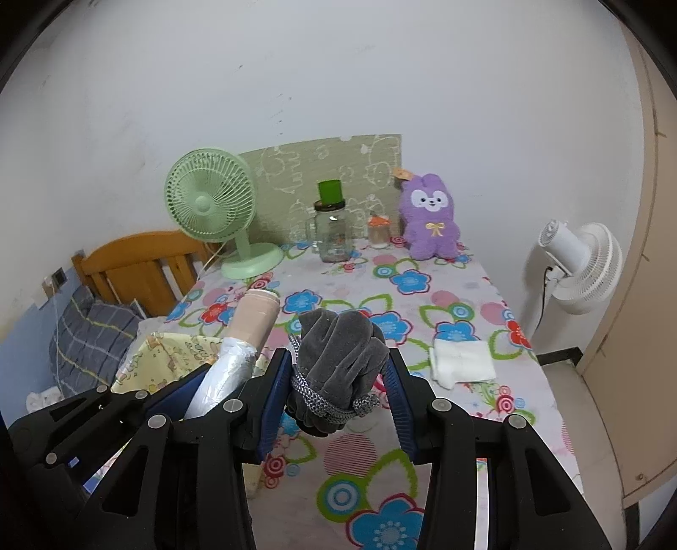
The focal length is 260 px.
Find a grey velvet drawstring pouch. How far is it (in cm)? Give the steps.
Location: (342, 350)
Edges: (294, 370), (376, 375)
Size in the image = sqrt((376 - 294)^2 + (375 - 370)^2) = 82 px
True size: about 3.6 cm
Depth = focal length * true size / size in the image = 260 * 3.6 / 82 = 11.4 cm
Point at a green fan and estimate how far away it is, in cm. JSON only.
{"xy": [210, 193], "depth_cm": 45.0}
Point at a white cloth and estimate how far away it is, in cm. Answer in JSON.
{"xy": [455, 361], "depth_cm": 30.0}
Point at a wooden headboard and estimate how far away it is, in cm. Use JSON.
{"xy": [127, 266], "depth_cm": 80.6}
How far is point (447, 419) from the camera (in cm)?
6.7
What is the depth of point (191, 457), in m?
0.061
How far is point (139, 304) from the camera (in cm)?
89.6
